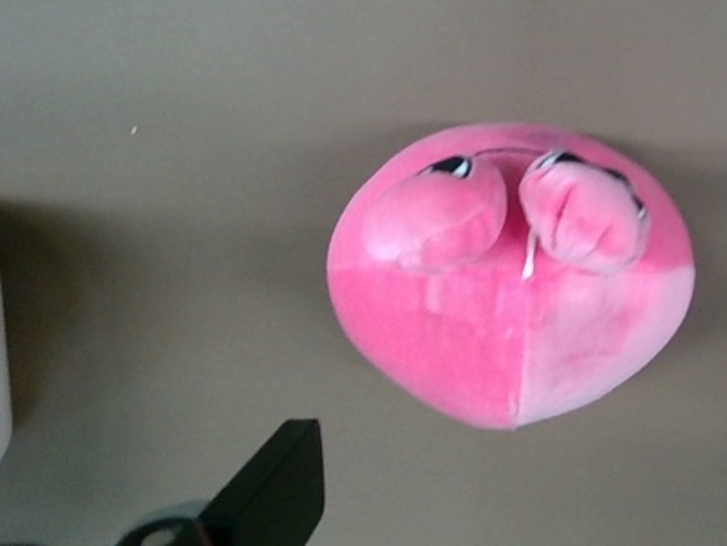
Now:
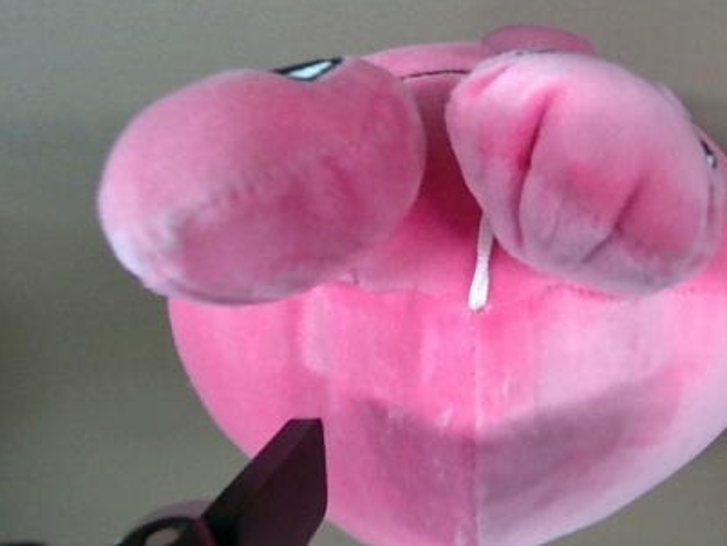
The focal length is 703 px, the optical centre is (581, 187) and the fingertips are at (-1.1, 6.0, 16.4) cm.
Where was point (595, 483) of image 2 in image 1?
[581, 376]
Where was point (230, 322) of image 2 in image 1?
[383, 283]
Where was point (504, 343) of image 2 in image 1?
[540, 295]
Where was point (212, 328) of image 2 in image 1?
[370, 286]
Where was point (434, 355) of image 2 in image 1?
[504, 301]
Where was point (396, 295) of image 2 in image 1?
[485, 271]
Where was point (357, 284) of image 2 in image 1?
[465, 265]
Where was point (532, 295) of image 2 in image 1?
[554, 272]
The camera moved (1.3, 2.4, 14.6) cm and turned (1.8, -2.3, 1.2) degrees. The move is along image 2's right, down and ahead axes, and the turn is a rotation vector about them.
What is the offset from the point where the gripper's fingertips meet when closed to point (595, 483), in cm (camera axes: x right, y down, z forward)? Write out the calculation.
Match in image 1: (581, 376)
Lens distortion: small
With the camera's turn undone = (581, 376) rotated by (-1.8, 2.3, -1.2) degrees = (614, 400)
Disparity in y = 400 - 483 = -83 px
Pixels from centre = 400 - 187 = 213 px
Depth = (focal length * move down - pixels from centre * move ahead) / disparity = (703 * 2.4 - 213 * 14.6) / (-83) = (1687.2 - 3109.8) / (-83) = -1422.6 / (-83) = 17.1 cm
Right of the camera = (x - centre x) * depth / focal length = (595 - 581) * 17.1 / 703 = 0.3 cm
Down from the camera = (y - centre y) * depth / focal length = (483 - 187) * 17.1 / 703 = 7.2 cm
Offset = (right, down, depth) - fingertips = (0.3, 7.2, 17.1) - (-1.1, 6.0, 16.4) = (1.4, 1.2, 0.7) cm
Between the fingers? maybe
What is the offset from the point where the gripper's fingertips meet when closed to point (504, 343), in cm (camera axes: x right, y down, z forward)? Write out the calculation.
Match in image 1: (540, 295)
Lens distortion: small
With the camera's turn undone = (540, 295) rotated by (-1.8, 2.3, -1.2) degrees = (571, 318)
Disparity in x = 571 - 504 = 67 px
Pixels from centre = 571 - 581 = -10 px
Depth = (focal length * move right - pixels from centre * move ahead) / disparity = (703 * 1.3 - (-10) * 14.6) / 67 = (913.9 - (-146)) / 67 = 1059.9 / 67 = 15.8 cm
Right of the camera = (x - centre x) * depth / focal length = (504 - 581) * 15.8 / 703 = -1.7 cm
Down from the camera = (y - centre y) * depth / focal length = (343 - 187) * 15.8 / 703 = 3.5 cm
Offset = (right, down, depth) - fingertips = (-1.7, 3.5, 15.8) - (-1.1, 6.0, 16.4) = (-0.6, -2.5, -0.6) cm
Between the fingers? no
